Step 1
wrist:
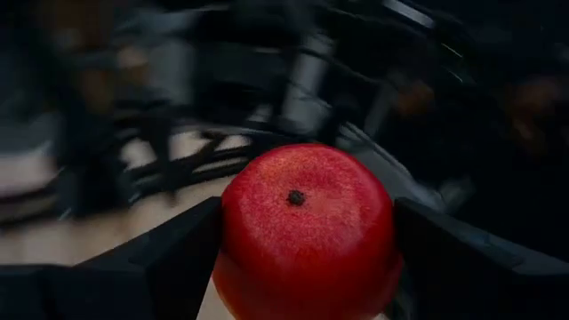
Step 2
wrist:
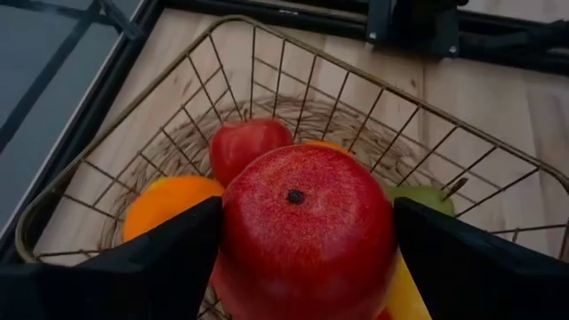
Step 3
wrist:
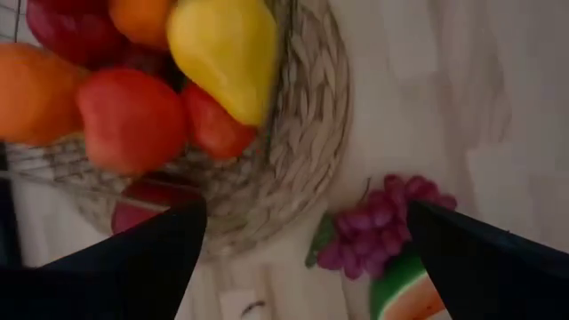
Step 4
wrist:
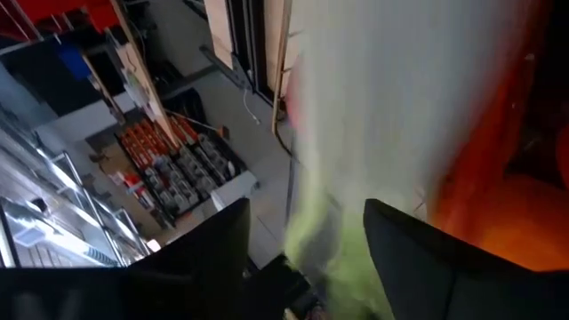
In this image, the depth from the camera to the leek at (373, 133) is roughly six inches.
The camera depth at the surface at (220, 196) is one hundred forty-seven inches.
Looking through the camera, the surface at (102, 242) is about one hundred eighty-four inches away.
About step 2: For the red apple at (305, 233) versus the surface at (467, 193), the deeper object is the surface at (467, 193).
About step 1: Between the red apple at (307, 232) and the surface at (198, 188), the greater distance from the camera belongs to the surface at (198, 188).
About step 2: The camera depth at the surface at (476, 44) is fifteen inches.
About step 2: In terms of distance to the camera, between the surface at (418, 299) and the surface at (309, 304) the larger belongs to the surface at (418, 299).
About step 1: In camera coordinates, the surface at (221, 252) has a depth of four inches.
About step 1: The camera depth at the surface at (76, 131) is seventeen inches.
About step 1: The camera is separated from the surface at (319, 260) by three inches.
